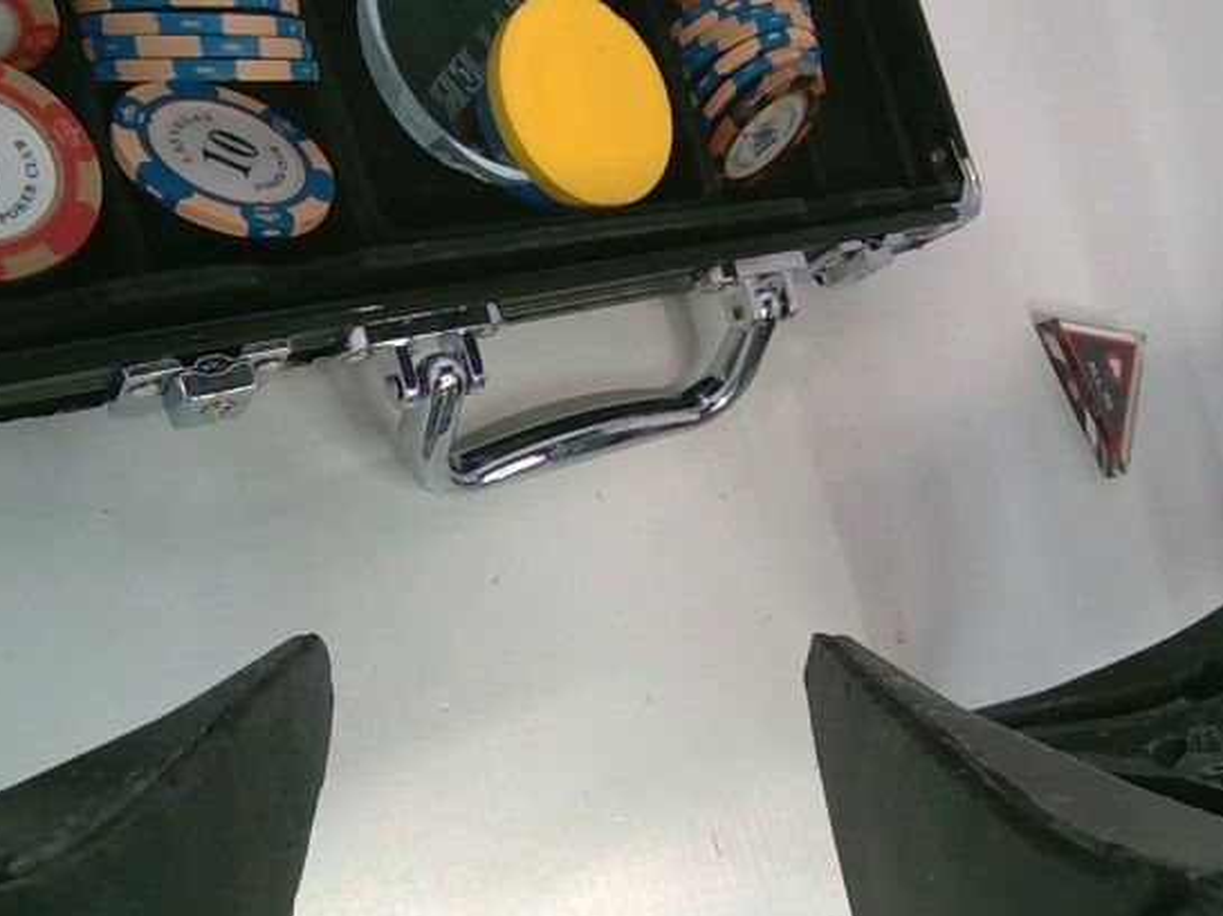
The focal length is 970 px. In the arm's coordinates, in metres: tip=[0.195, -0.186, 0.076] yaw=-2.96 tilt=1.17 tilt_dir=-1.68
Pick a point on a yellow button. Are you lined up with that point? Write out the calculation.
Yellow button: at (577, 90)
Spot straight below the gripper: (387, 680)
Gap right in the picture ~ 0.026 m
Gap up in the picture ~ 0.132 m
Picture right, in the arm's axes = (cos(yaw), sin(yaw)) = (cos(-2.96), sin(-2.96)) = (-0.984, -0.181)
Picture up, in the arm's axes = (-sin(yaw), cos(yaw)) = (0.181, -0.984)
Move = gap right * picture right + gap up * picture up = 0.026 * (-0.984, -0.181) + 0.132 * (0.181, -0.984) = (-0.002, -0.135) m
Target = tip + move = (0.195, -0.186) + (-0.002, -0.135) = (0.193, -0.321) m
Length of the move = sqrt((-0.002)**2 + (-0.135)**2) = 0.135 m
Lined up (within 0.02 m)? 0.135 >= 0.02, so no
